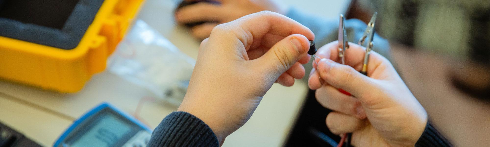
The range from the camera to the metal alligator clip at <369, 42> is 31.2cm.
